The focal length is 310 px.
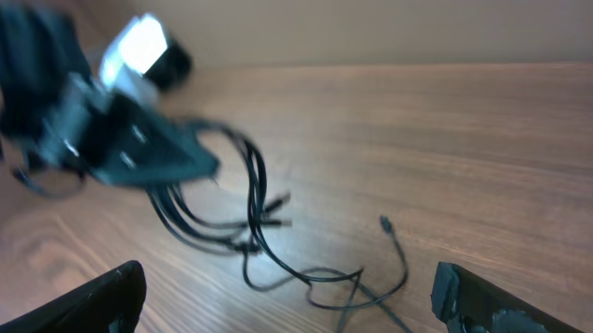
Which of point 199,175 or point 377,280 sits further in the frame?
point 377,280

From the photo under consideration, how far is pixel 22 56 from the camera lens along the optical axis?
0.230m

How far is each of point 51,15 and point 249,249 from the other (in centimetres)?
33.9

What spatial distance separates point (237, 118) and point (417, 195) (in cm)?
42.7

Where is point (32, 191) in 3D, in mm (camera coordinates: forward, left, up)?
(740, 656, -62)

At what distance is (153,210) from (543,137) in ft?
2.077

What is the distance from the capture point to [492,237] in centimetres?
34.4

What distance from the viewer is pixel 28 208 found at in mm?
723

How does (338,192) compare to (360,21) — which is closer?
(338,192)

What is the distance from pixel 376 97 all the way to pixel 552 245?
0.351 metres

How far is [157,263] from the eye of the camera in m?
0.478

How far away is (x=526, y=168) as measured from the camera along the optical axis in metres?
0.384

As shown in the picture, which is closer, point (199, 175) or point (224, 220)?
point (199, 175)

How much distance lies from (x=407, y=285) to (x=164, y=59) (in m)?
0.334

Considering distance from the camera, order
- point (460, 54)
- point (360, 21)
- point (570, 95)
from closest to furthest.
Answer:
point (570, 95), point (460, 54), point (360, 21)

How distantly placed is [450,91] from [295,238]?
36.3cm

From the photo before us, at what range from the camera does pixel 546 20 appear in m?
0.467

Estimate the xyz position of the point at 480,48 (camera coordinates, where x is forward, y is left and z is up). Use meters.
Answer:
(0.541, -0.328, 0.212)

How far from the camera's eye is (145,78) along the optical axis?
0.240 metres

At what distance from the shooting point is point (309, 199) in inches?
18.33

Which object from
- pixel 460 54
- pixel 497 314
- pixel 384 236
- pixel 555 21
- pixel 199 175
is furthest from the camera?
pixel 460 54

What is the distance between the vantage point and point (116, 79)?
224 millimetres

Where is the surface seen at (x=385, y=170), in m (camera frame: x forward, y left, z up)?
(0.454, -0.132, -0.006)
